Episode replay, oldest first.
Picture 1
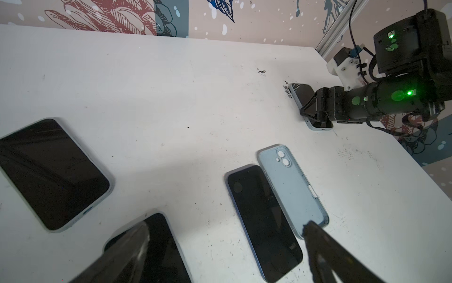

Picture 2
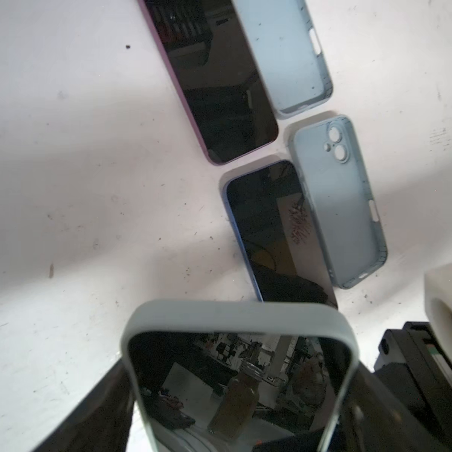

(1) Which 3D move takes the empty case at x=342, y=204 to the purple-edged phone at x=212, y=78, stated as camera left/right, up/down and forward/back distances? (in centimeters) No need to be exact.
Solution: 12 to the left; 9 up; 5 back
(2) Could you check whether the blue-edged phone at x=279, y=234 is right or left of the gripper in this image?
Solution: right
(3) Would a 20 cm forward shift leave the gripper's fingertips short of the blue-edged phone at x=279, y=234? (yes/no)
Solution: no
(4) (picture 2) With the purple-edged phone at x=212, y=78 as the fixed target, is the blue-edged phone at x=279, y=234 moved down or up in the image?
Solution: up
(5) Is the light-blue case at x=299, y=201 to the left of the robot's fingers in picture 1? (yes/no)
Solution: no
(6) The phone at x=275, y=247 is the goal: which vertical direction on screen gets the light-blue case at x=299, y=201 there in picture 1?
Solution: down
